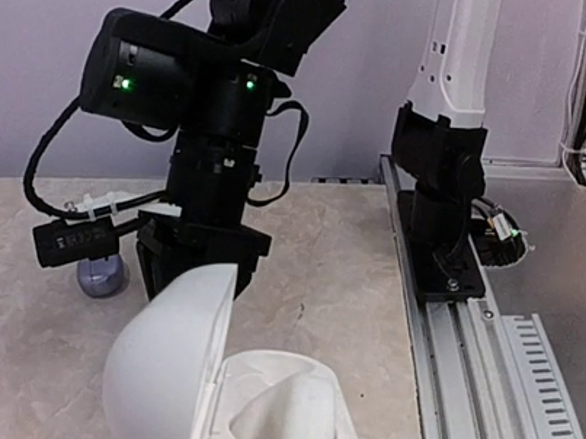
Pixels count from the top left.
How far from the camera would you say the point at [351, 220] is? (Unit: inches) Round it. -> 24
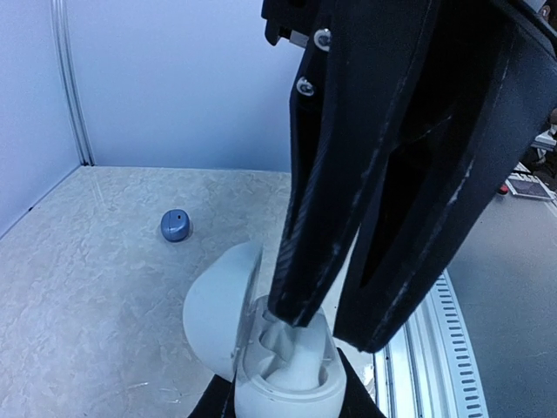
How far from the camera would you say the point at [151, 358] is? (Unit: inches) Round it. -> 12
